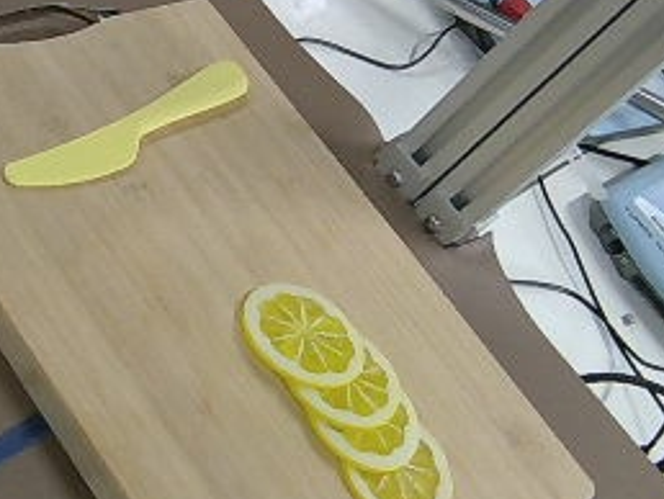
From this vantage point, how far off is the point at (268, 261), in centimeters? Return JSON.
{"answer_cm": 56.7}
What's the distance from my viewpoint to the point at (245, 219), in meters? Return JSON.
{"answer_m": 0.573}
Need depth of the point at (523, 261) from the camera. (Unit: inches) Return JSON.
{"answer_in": 35.9}
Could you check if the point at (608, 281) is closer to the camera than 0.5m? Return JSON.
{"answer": false}
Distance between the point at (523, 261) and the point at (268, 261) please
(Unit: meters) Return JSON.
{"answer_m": 0.385}
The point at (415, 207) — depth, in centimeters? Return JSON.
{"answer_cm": 67.1}
